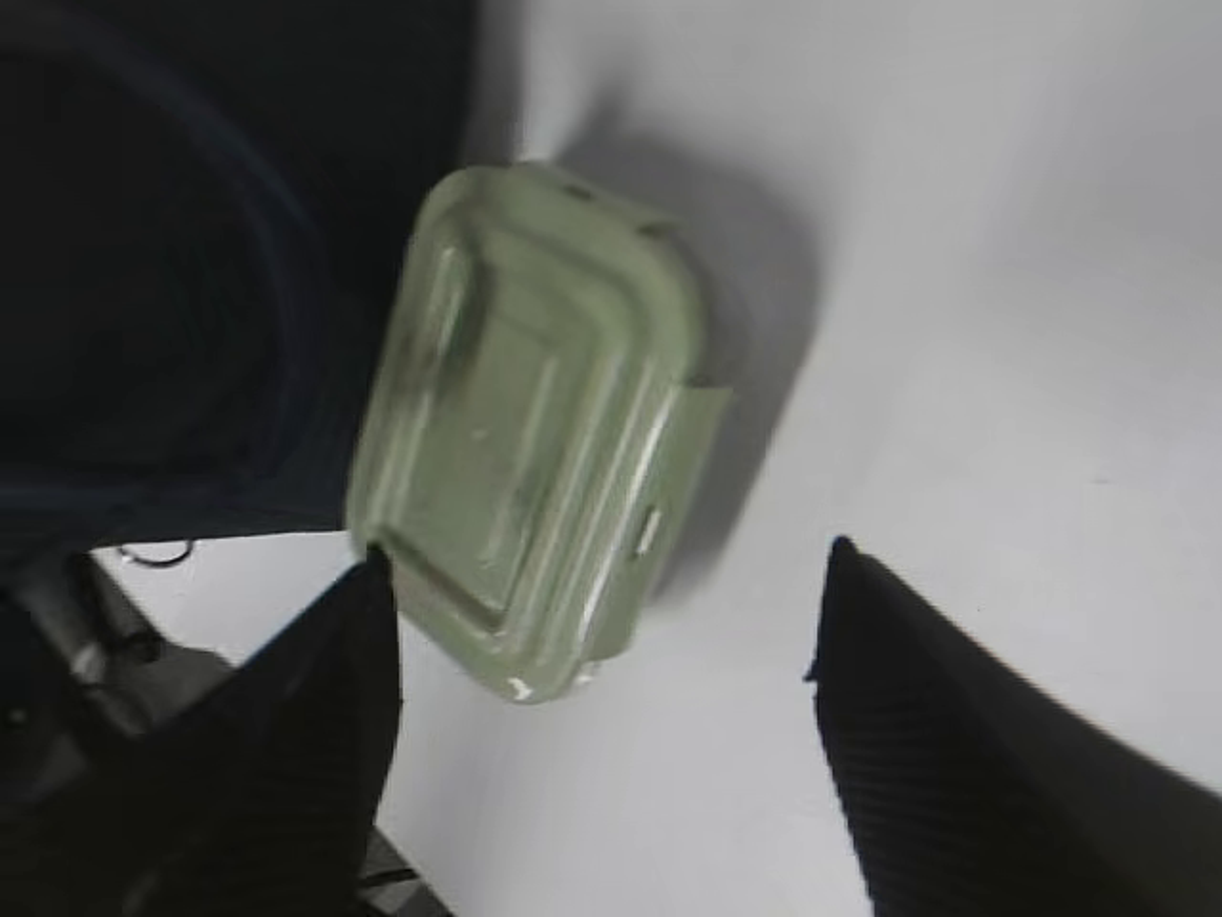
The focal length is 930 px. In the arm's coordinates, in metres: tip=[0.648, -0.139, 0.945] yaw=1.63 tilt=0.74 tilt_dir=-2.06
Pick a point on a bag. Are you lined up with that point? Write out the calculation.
Bag: pixel (191, 249)
Spot straight below the gripper: (963, 488)
Error right in the image ≈ -0.162 m
Error up in the image ≈ 0.063 m
Image right, in the arm's axes = (cos(yaw), sin(yaw)) = (cos(1.63), sin(1.63)) = (-0.059, 0.998)
Image up, in the arm's axes = (-sin(yaw), cos(yaw)) = (-0.998, -0.059)
Move = error right * image right + error up * image up = -0.162 * (-0.059, 0.998) + 0.063 * (-0.998, -0.059) = (-0.053, -0.165) m
Target = tip + move = (0.648, -0.139) + (-0.053, -0.165) = (0.595, -0.304) m
Distance to move = sqrt((-0.053)^2 + (-0.165)^2) = 0.173 m
Lined up (within 0.02 m)? 0.173 >= 0.02, so no
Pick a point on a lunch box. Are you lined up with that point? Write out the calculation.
Lunch box: pixel (526, 507)
Spot straight below the gripper: (963, 488)
Error right in the image ≈ -0.098 m
Error up in the image ≈ -0.006 m
Image right, in the arm's axes = (cos(yaw), sin(yaw)) = (cos(1.63), sin(1.63)) = (-0.059, 0.998)
Image up, in the arm's axes = (-sin(yaw), cos(yaw)) = (-0.998, -0.059)
Move = error right * image right + error up * image up = -0.098 * (-0.059, 0.998) + (-0.006) * (-0.998, -0.059) = (0.012, -0.097) m
Target = tip + move = (0.648, -0.139) + (0.012, -0.097) = (0.660, -0.236) m
Distance to move = sqrt(0.012^2 + (-0.097)^2) = 0.098 m
Lined up (within 0.02 m)? 0.098 >= 0.02, so no
